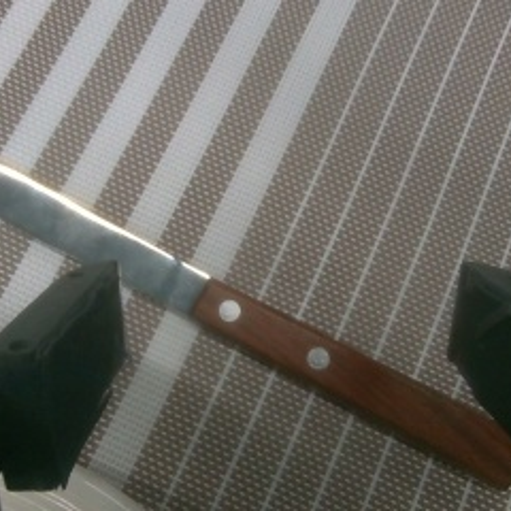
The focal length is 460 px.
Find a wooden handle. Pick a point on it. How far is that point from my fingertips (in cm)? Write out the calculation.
Where the fingertips would meet: at (280, 282), depth: about 11.2 cm
Wooden handle: at (437, 422), depth: about 13.3 cm
Ahead = object depth - fingertip depth = 13.3 - 11.2 = 2.1 cm
Right of the fingertips: about 4.7 cm
Down from the fingertips: about 4.2 cm
Straight-line distance = sqrt(ahead^2 + right^2 + down^2) = sqrt(2.1^2 + 4.7^2 + 4.2^2) = 6.6 cm
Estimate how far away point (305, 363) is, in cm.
13.5
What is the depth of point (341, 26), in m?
0.16
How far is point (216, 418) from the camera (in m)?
0.14
